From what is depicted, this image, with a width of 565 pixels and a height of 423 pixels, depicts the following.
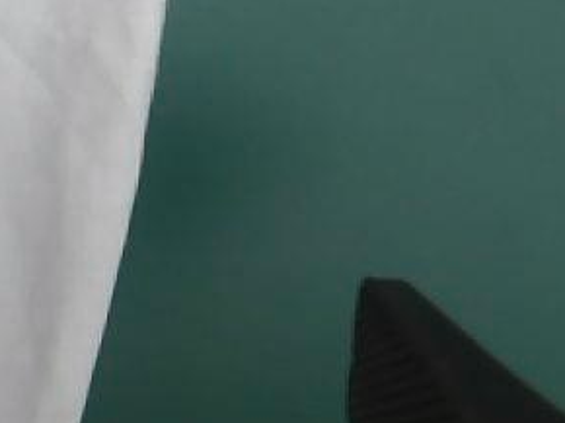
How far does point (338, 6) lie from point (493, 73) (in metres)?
0.036

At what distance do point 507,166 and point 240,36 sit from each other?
6.4 centimetres

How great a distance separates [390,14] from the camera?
202 millimetres

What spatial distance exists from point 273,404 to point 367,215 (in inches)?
1.77

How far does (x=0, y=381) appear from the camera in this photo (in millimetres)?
198

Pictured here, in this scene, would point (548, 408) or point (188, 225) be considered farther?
point (188, 225)

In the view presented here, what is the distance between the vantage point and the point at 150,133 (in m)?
0.197

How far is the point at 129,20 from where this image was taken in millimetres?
189

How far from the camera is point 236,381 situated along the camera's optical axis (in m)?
0.211

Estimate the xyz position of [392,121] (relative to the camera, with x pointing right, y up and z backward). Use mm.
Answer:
(23, 19, -207)

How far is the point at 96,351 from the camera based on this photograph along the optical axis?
20.3 cm

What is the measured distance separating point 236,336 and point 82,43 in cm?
7.0

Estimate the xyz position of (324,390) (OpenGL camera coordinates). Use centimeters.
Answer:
(0.8, -3.8, -21.6)

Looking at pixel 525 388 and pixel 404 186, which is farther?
pixel 404 186

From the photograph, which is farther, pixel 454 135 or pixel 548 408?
pixel 454 135

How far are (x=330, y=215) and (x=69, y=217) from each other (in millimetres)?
55

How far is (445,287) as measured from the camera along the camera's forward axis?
0.217m

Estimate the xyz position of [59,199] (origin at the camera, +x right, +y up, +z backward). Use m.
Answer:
(-0.045, 0.002, -0.193)

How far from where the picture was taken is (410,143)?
20.9cm

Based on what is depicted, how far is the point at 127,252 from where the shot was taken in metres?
0.200
